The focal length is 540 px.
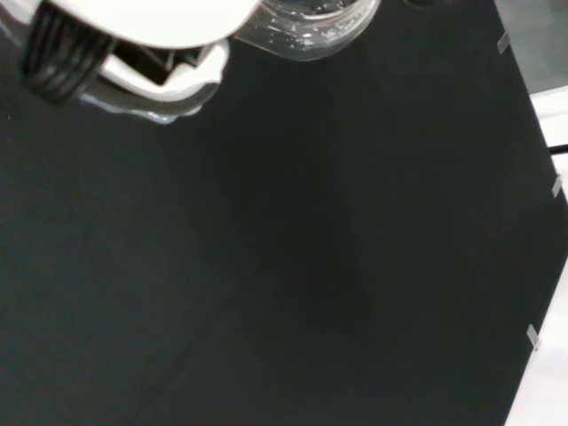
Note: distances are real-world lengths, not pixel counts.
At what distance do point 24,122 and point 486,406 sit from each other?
0.678 metres

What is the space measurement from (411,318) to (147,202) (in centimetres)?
36.4

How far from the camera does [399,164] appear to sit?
639 millimetres

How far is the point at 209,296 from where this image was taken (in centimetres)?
45.3

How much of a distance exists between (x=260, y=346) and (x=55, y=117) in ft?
0.839

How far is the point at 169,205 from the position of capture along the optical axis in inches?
16.89

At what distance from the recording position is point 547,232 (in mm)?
909

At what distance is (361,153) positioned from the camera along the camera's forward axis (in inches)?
23.34

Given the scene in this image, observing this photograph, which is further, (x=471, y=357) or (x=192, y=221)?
(x=471, y=357)

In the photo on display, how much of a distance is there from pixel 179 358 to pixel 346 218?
0.232 m

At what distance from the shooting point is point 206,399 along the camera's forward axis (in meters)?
0.447

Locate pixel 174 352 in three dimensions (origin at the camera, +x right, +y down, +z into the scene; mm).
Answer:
(-88, 110, 428)

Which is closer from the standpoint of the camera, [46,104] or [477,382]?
[46,104]

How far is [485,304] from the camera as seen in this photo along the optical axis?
0.761 metres

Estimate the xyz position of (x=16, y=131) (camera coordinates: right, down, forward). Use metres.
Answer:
(-0.175, -0.053, 0.356)

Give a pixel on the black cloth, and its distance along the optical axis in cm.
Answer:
(293, 266), 51.8 cm

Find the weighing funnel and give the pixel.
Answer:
[311, 23]

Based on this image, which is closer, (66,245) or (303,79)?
(66,245)

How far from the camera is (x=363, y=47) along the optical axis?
1.969 ft
